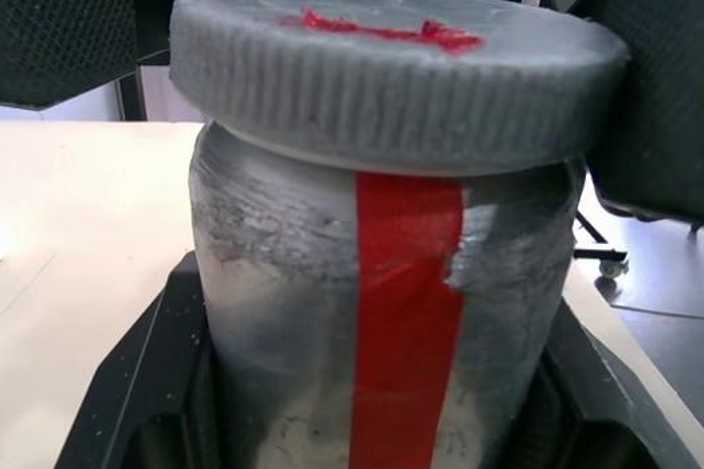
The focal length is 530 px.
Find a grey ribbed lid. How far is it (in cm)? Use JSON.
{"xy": [519, 101], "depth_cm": 5.2}
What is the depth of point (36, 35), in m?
0.070
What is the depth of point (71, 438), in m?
0.056
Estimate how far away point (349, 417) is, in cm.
5.9
